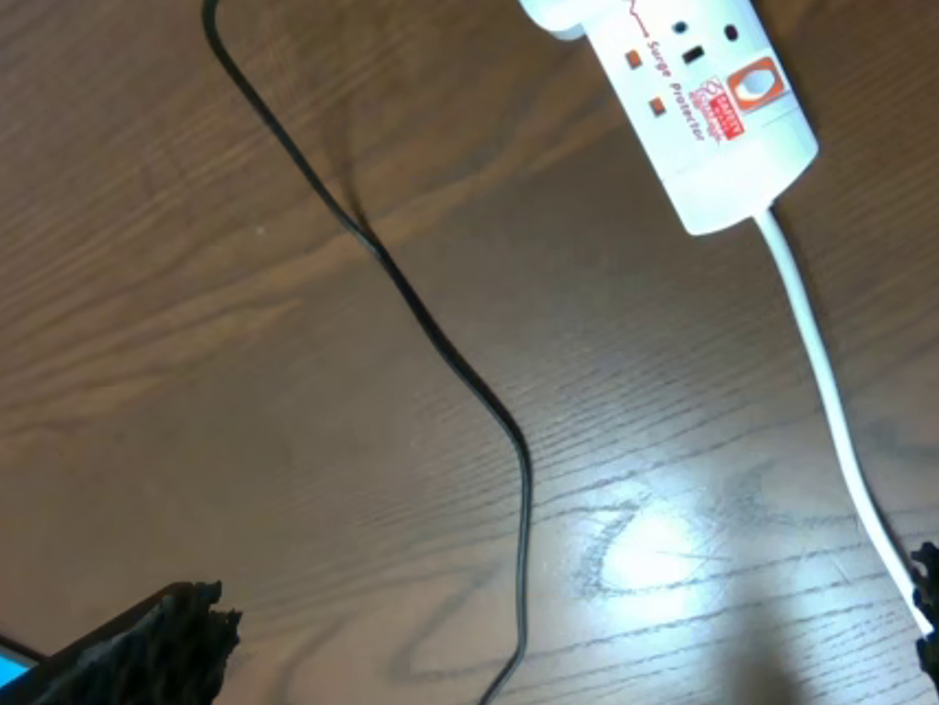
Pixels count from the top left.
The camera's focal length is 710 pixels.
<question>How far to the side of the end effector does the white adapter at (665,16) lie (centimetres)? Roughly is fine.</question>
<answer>5 centimetres right, roughly.</answer>
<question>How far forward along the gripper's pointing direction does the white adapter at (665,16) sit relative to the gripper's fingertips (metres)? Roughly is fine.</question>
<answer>0.25 metres.</answer>
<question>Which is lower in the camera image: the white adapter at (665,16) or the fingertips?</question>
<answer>The fingertips are lower in the camera image.</answer>
